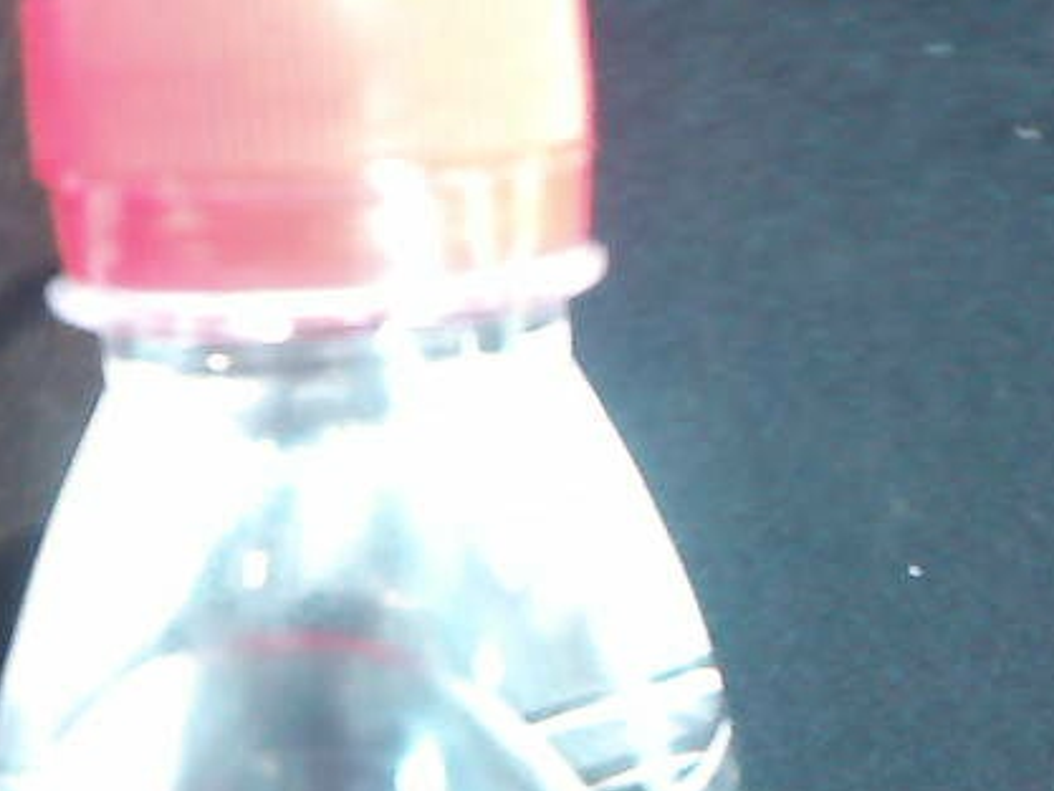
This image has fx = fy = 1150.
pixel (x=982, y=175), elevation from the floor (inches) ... 0.0
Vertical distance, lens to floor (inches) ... 4.0
